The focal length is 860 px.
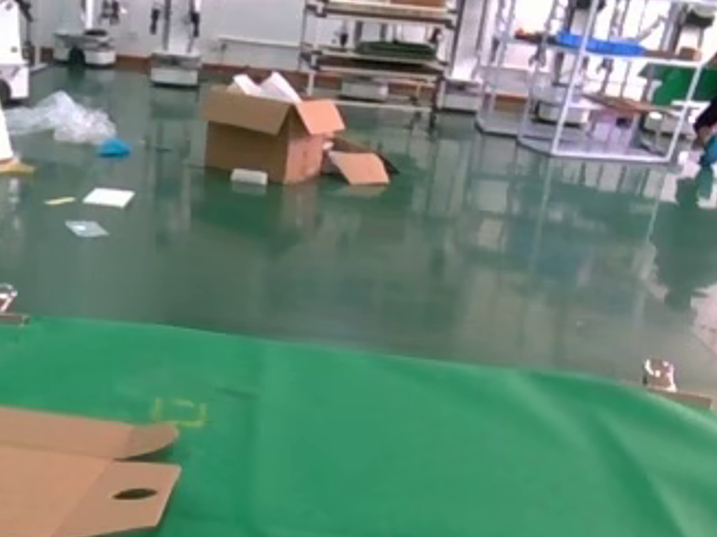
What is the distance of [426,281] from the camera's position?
130.77 inches

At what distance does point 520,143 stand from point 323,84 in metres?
1.48

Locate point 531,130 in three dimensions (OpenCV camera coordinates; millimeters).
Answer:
(1028, -824, 5533)

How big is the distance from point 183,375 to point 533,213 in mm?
3837

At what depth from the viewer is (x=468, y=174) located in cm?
463.8

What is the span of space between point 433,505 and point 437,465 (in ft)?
0.17

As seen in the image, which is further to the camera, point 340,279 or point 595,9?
point 595,9

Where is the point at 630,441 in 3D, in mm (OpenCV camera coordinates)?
(199, 129, 658)

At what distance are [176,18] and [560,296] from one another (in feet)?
12.37

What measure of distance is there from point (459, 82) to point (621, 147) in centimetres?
108.3

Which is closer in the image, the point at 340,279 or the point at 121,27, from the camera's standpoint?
the point at 340,279

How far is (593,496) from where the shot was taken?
578mm

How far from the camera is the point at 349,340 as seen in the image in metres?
2.71

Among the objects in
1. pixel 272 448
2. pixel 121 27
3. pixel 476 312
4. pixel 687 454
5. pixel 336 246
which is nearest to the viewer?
pixel 272 448

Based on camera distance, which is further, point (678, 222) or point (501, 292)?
point (678, 222)

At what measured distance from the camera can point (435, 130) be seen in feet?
17.59

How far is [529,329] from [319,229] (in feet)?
3.43

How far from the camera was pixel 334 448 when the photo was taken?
591 mm

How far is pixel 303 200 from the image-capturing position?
398.5 centimetres

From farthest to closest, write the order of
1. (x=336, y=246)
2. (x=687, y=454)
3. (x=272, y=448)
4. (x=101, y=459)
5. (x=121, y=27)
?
(x=121, y=27)
(x=336, y=246)
(x=687, y=454)
(x=272, y=448)
(x=101, y=459)

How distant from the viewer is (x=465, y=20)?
5.70 metres

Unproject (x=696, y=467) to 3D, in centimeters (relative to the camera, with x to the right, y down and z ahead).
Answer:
(23.5, 14.2, 63.1)

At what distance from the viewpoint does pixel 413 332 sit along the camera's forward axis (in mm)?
2840
